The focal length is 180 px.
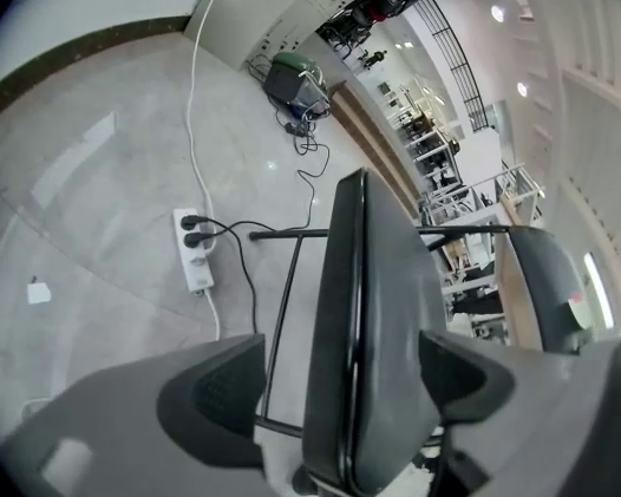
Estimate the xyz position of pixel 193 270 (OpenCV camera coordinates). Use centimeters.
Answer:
(-28.0, 5.3, 39.7)

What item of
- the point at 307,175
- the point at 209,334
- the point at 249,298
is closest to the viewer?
the point at 209,334

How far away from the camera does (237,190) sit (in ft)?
1.861

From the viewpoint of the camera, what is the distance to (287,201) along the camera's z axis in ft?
2.284

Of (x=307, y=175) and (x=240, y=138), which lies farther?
(x=307, y=175)

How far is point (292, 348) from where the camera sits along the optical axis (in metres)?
0.520

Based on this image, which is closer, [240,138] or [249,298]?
[249,298]

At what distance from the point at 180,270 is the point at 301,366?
0.447m

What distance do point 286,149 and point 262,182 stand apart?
0.272 m

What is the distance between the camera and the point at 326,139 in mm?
1092

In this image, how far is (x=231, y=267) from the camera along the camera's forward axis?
48.6 cm

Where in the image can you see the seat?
(372,298)

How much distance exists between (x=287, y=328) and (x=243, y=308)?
152mm

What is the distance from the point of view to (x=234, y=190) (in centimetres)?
55.9

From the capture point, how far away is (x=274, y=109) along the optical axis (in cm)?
81.0

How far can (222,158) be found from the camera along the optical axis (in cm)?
55.5

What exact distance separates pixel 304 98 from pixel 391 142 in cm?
147.5

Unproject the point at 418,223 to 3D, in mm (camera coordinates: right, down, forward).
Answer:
(1481, -349, 2137)
